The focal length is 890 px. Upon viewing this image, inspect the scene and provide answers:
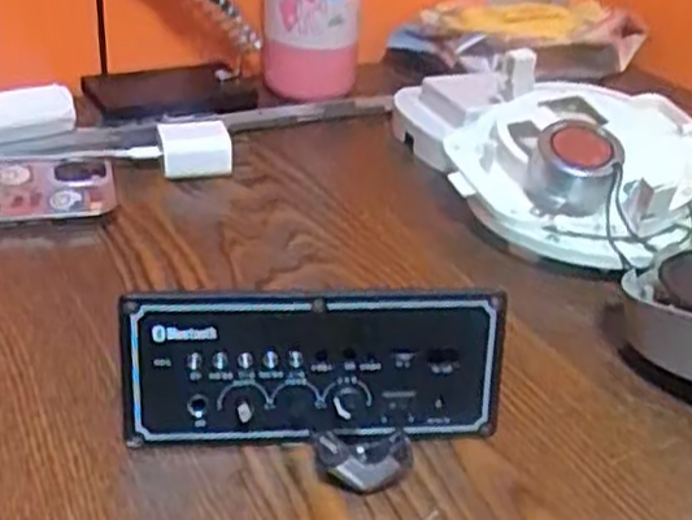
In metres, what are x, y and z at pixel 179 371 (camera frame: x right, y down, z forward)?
(-0.064, 0.043, 0.343)

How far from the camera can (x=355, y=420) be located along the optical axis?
1.168ft

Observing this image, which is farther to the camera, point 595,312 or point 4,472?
point 595,312

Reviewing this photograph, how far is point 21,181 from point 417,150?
0.801 ft

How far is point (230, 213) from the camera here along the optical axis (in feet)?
1.702

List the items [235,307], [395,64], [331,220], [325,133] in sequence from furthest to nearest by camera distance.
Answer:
[395,64]
[325,133]
[331,220]
[235,307]

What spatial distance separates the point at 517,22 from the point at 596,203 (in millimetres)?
254

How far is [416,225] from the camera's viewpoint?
20.80 inches

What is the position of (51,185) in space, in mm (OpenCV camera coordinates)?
(-171, -43, 518)

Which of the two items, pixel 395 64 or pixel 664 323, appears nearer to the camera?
pixel 664 323

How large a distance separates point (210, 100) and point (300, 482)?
14.04 inches

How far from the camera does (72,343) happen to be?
407 mm

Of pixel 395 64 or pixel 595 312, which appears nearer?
pixel 595 312

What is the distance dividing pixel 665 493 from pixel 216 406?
0.181 meters

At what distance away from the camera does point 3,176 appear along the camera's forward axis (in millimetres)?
525

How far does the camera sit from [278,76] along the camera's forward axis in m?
0.644

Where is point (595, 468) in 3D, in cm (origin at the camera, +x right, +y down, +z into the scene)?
(10.2, 8.5, 35.8)

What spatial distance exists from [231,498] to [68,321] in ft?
0.454

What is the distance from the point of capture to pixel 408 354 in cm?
35.1

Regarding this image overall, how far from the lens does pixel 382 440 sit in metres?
0.361

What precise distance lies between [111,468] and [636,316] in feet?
0.768

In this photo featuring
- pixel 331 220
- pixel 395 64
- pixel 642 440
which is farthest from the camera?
pixel 395 64

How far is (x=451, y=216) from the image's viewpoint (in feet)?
1.768
